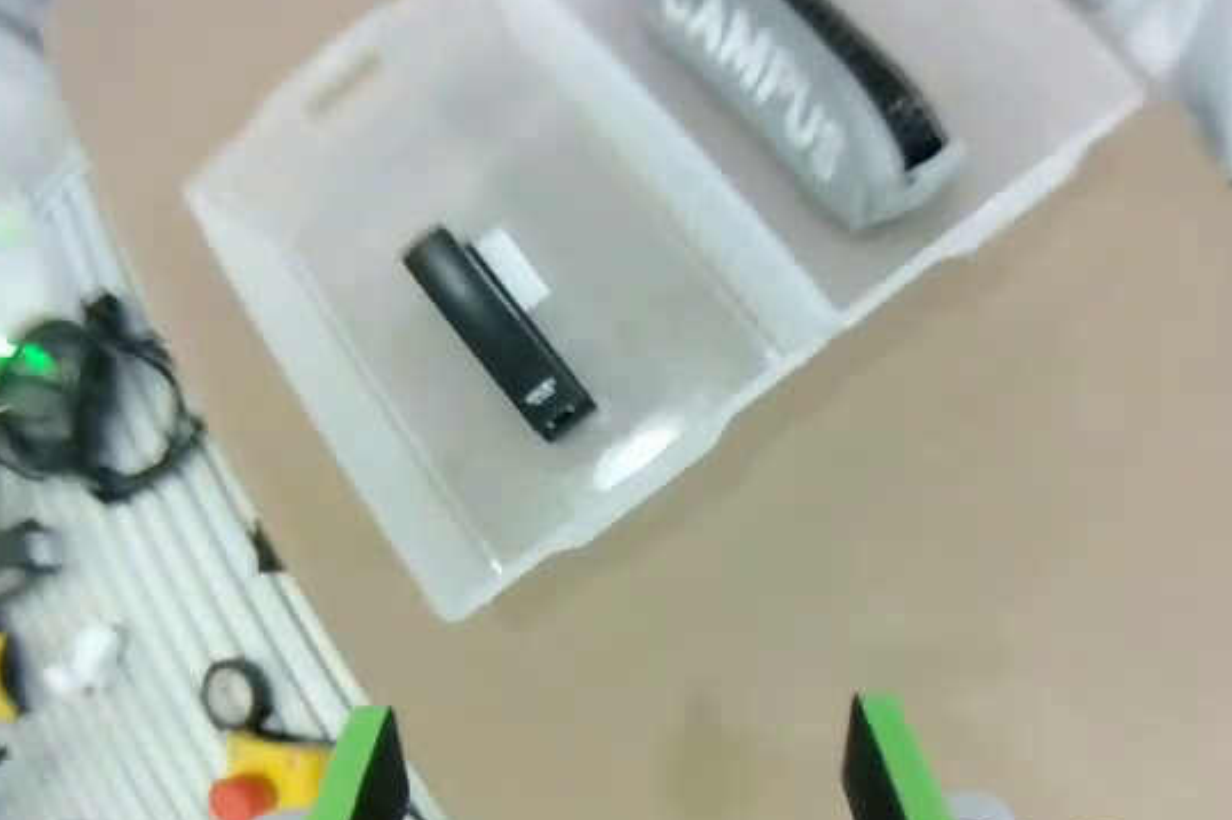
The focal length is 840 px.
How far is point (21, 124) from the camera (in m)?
1.43
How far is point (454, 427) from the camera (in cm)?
44.6
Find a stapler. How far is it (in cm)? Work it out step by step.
Location: (495, 328)
Edge pixels: (423, 237), (574, 428)
Size in pixels = √((574 − 423)² + (428 − 237)²) = 243 px
True size ≈ 12.1 cm
Depth = focal length × true size / size in pixels = 840 × 12.1 / 243 = 41.8 cm
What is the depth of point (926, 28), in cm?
41.1
